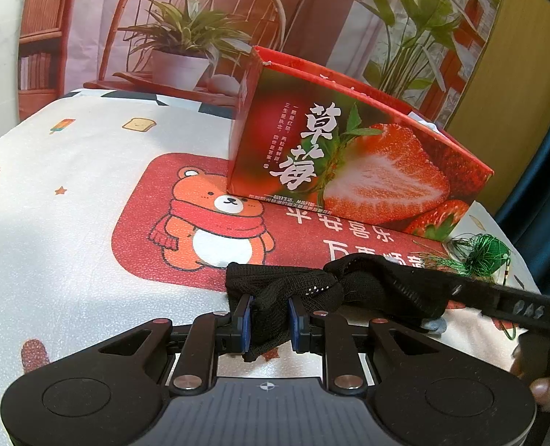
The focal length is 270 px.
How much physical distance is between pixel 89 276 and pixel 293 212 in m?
0.184

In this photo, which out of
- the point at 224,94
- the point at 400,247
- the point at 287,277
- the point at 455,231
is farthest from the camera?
the point at 224,94

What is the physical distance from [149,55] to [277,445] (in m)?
0.664

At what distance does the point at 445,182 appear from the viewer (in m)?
0.248

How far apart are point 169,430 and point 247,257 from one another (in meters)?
0.159

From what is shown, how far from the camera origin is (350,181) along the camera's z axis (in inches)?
9.57

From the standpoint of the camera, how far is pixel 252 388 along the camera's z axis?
5.5 centimetres

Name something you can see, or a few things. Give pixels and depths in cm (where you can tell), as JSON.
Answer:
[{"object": "black mesh cloth", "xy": [331, 290]}, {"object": "table", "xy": [71, 209], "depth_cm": 17.3}, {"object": "strawberry box", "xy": [346, 155], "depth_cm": 22.5}]

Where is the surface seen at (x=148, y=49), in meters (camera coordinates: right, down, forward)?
(-0.278, -0.391, 0.459)

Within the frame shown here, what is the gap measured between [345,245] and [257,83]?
0.159 meters

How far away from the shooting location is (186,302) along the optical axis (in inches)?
6.04

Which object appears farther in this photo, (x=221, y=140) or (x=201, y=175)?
(x=221, y=140)

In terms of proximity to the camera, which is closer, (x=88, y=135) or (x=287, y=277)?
(x=287, y=277)

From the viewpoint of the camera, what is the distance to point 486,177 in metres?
0.247

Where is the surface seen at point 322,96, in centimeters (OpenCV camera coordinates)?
(3.7, -9.8, 19.0)

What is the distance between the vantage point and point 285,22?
1.489ft

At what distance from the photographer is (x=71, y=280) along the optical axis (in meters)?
0.133

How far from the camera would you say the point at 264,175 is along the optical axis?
23.4cm
